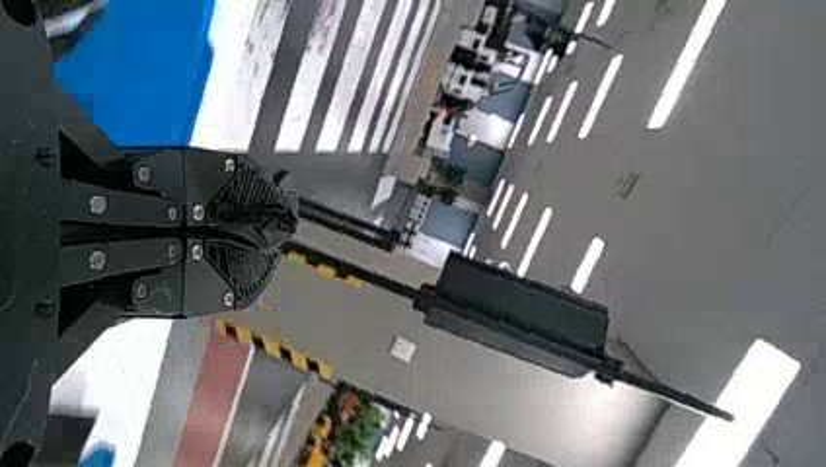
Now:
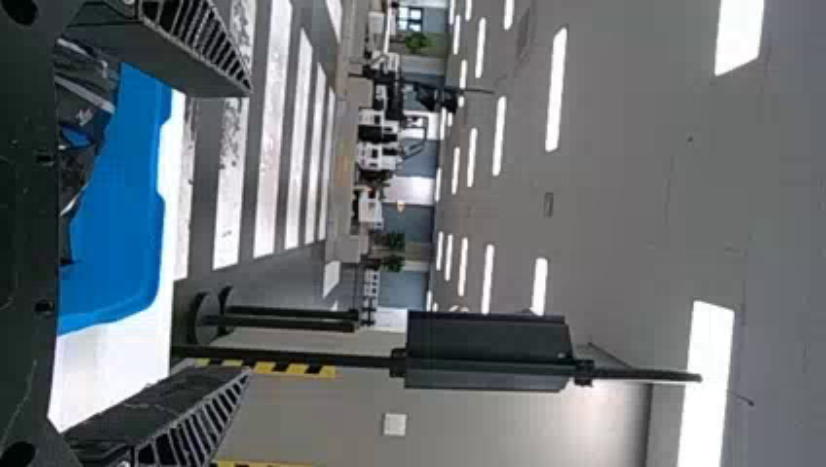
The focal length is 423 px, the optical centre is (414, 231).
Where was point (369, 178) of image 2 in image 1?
[449, 103]
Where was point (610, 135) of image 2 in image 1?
[732, 130]
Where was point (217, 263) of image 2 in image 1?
[279, 146]
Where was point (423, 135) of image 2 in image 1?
[518, 74]
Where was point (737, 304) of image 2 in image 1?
[806, 359]
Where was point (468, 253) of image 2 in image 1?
[524, 210]
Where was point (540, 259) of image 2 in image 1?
[597, 240]
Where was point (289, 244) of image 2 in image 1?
[353, 147]
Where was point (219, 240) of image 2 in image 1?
[286, 123]
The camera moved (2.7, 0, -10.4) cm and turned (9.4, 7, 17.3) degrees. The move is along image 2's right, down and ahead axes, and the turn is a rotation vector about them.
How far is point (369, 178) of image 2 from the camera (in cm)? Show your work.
Match in image 1: (449, 103)
Lens distortion: small
Without the rotation = (449, 103) rotated by (-9.4, -7, -17.3) degrees = (369, 178)
Disparity in x = 369 - 369 = 0 px, too small to triangulate
Depth: about 927.3 cm
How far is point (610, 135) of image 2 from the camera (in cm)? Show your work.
Match in image 1: (732, 130)
Lens distortion: small
Without the rotation = (732, 130) rotated by (-9.4, -7, -17.3) degrees = (619, 133)
Disparity in x = 619 - 610 = 9 px, too small to triangulate
Depth: about 314.4 cm
